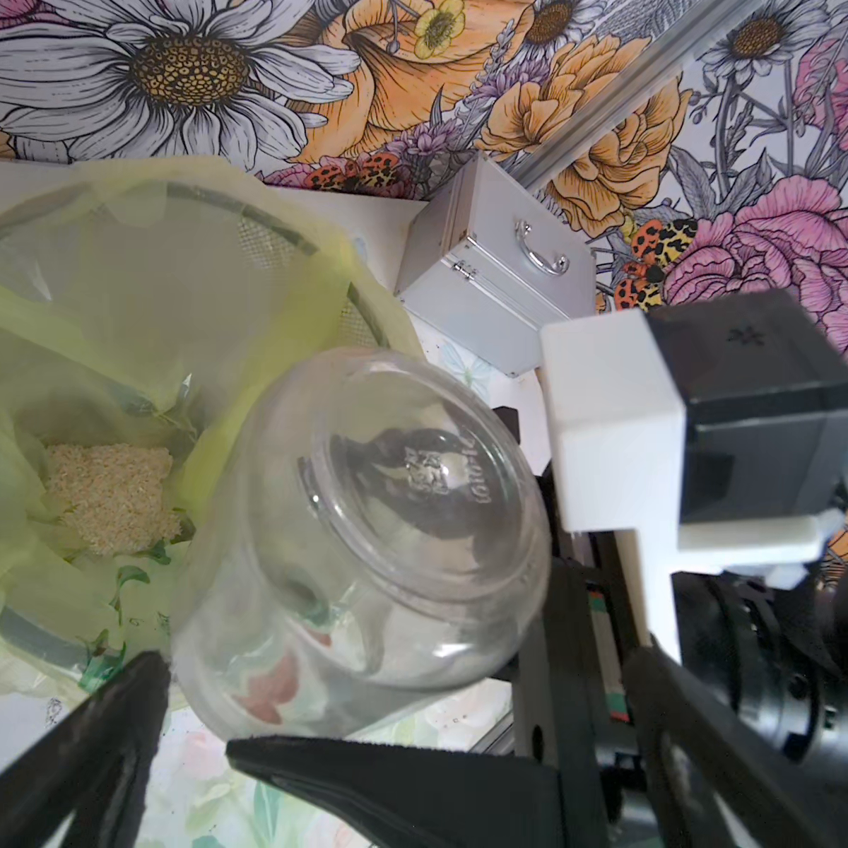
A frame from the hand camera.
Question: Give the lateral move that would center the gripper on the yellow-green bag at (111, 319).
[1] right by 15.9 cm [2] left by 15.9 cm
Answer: 2

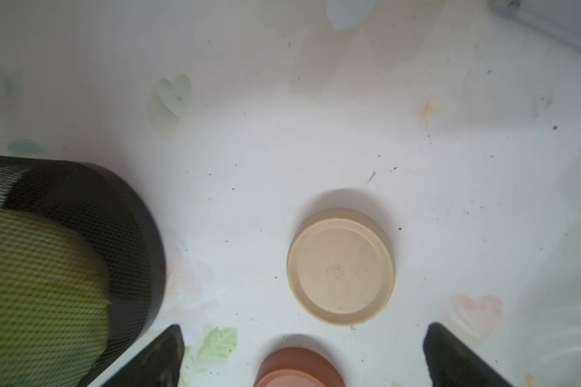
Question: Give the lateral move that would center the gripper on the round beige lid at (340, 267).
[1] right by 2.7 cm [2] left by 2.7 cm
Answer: 1

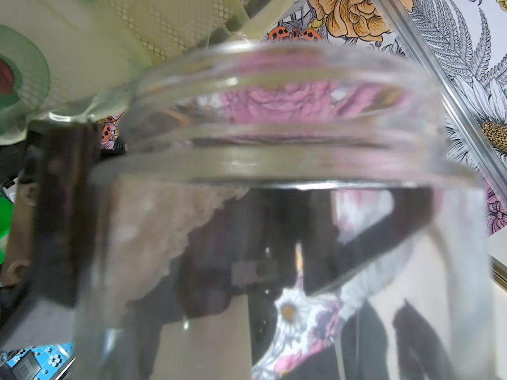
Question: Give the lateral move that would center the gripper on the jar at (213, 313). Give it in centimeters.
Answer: Left by 1.7 cm

